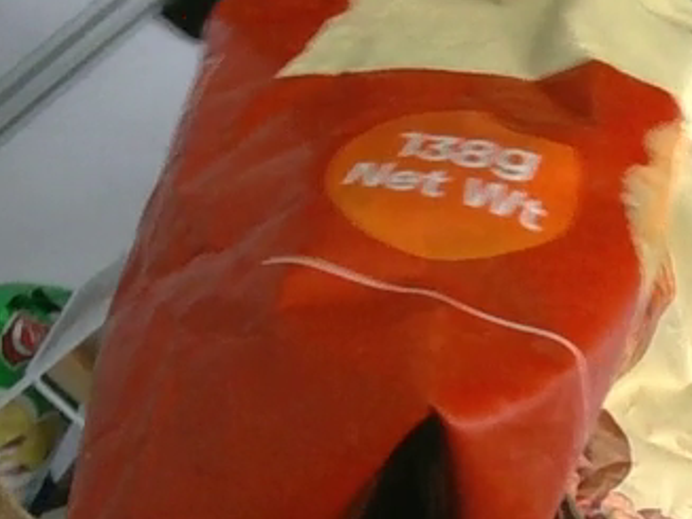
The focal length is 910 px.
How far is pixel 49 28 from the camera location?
2.815 ft

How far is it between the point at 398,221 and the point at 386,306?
0.013 metres

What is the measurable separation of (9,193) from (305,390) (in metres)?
0.849

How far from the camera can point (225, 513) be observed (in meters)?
0.096

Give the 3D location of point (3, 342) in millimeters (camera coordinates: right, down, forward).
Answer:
(-171, 44, 489)

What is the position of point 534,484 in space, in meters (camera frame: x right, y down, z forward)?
(0.019, 0.023, 0.088)

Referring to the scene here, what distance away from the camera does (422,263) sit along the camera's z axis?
101 millimetres

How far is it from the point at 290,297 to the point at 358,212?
0.014 m

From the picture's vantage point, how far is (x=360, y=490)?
8.9 cm

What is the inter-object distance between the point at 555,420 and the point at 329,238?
3.3cm

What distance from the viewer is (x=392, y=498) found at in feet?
0.293

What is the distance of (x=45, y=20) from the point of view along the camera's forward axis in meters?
0.850

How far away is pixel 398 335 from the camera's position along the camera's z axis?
0.093m

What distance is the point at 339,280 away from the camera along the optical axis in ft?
0.328

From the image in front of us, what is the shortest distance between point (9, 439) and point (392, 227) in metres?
0.449

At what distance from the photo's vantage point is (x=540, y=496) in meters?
0.089

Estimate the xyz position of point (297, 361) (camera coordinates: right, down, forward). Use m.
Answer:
(-0.005, 0.011, 0.095)
